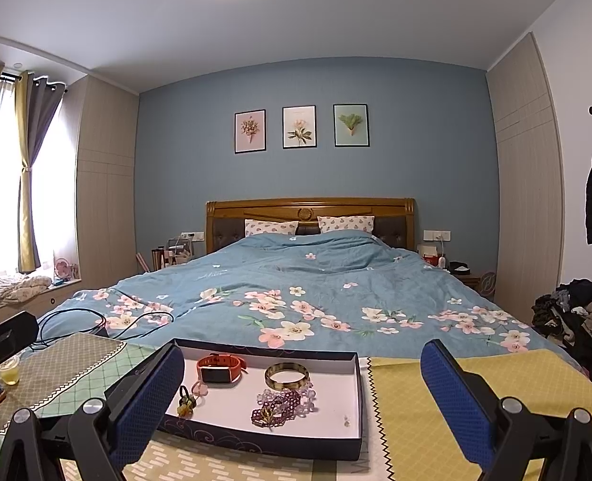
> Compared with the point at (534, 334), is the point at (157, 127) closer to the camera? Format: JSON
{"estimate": false}
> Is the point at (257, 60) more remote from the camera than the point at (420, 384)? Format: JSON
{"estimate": true}
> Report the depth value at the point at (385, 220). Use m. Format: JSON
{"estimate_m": 2.26}
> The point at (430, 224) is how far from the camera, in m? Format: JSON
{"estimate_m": 2.32}
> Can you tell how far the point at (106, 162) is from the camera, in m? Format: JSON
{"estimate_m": 2.33}
